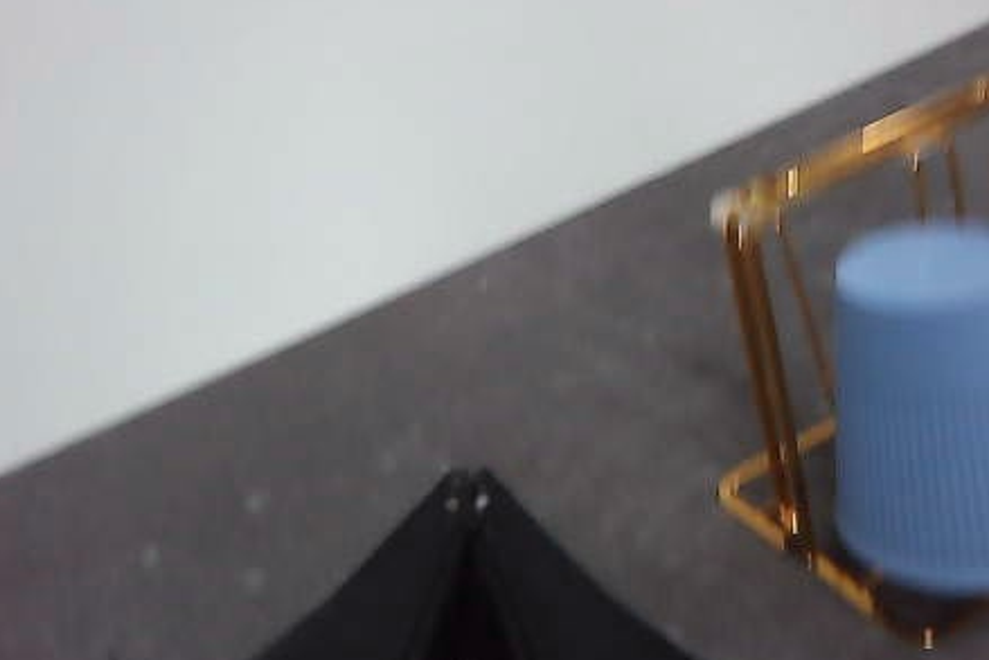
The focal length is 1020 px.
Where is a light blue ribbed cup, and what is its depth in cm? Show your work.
Pixel: (958, 501)
Edges: (960, 224), (960, 593)
Size in the image = 593 - 224 = 369 px
Real size ≈ 12.4 cm
Depth = focal length * real size / size in the image = 1020 * 12.4 / 369 = 34.3 cm
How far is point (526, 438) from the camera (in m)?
0.571
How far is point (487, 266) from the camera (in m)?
0.783
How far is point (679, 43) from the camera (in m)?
0.849
